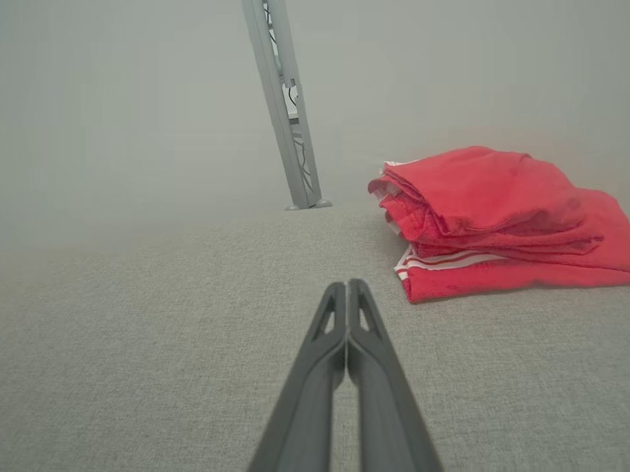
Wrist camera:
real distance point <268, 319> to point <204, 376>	6.3 cm
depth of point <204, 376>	22.9 cm
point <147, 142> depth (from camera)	75.1 cm
